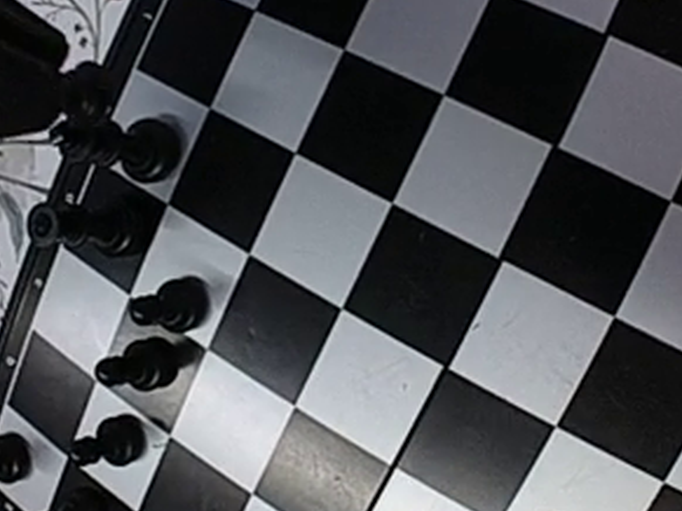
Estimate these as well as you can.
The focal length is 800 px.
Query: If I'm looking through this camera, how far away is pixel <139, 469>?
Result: 9.6 in
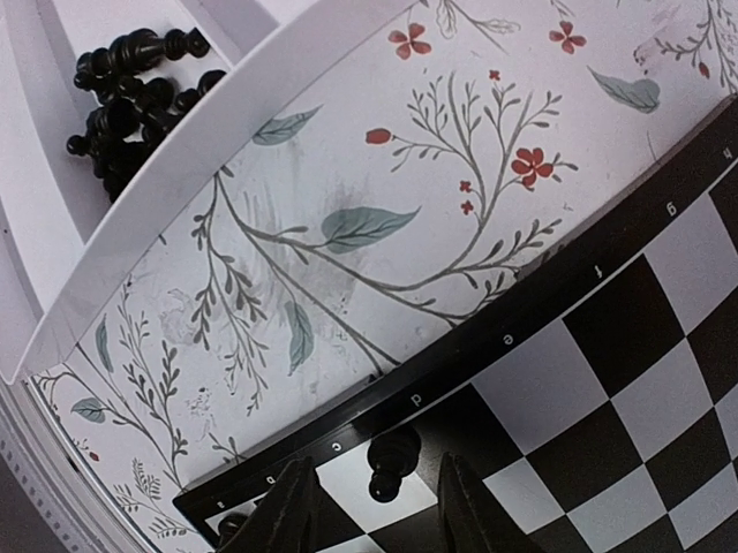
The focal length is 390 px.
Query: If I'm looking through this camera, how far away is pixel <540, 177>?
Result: 4.5 in
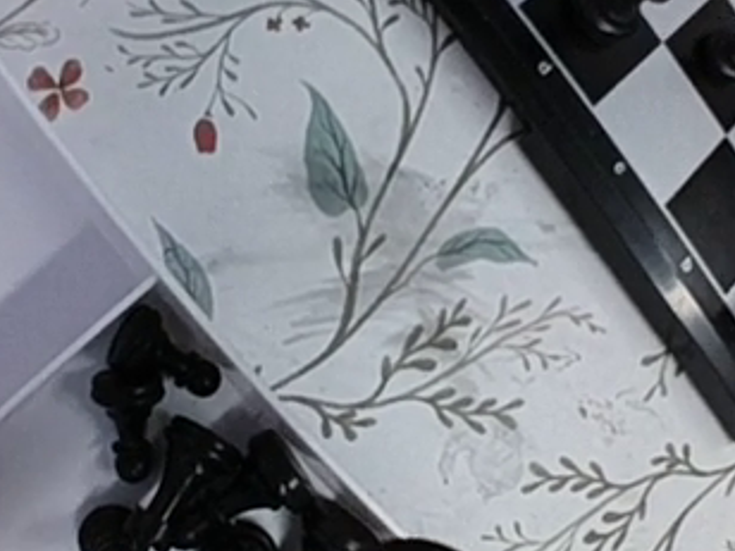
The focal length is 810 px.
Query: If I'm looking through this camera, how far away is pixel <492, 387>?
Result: 7.9 in
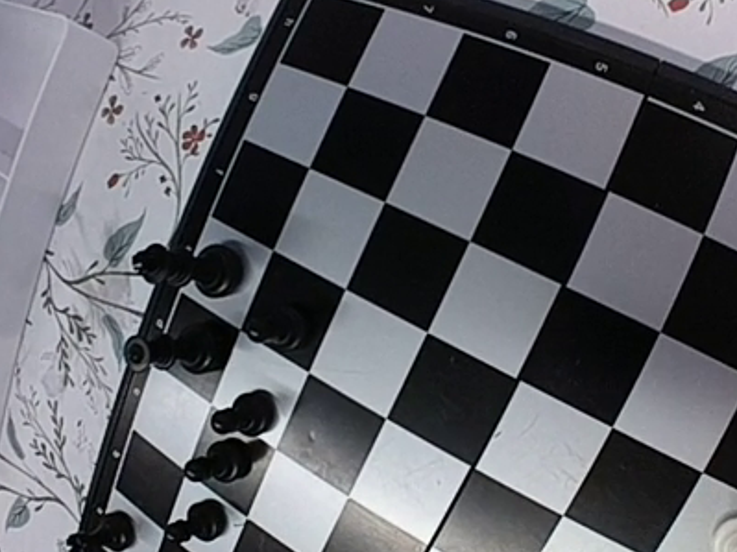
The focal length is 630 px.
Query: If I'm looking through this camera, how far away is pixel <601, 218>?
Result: 7.0 in
